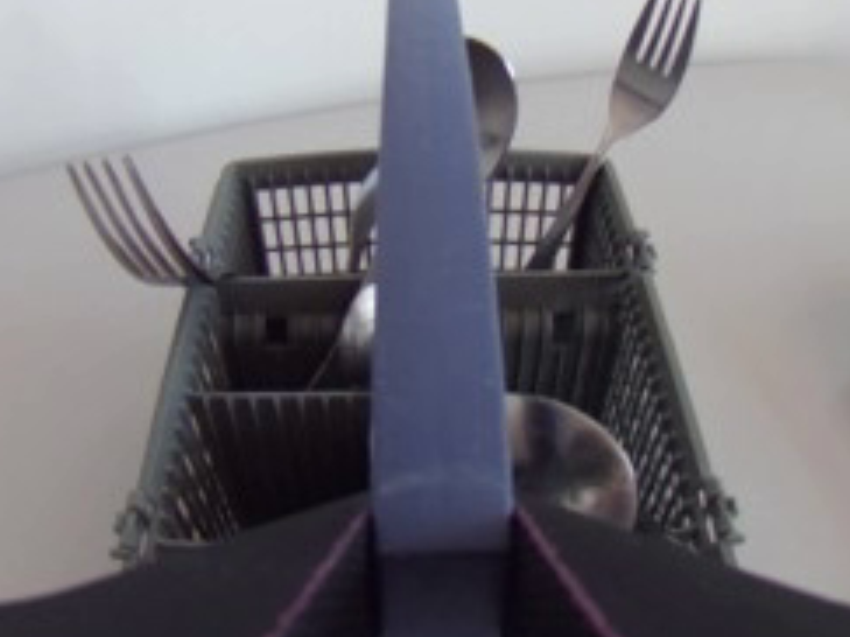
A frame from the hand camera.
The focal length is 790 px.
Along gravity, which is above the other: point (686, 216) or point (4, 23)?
It's point (4, 23).
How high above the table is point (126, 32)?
Its height is 80 millimeters.
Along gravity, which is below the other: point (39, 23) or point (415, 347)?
Point (39, 23) is lower.
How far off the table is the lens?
It's 286 millimeters up.
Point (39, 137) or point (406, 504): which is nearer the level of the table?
Point (39, 137) is lower.
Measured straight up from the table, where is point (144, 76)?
Its height is 45 millimeters.
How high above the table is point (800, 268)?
It's 0 millimeters up.
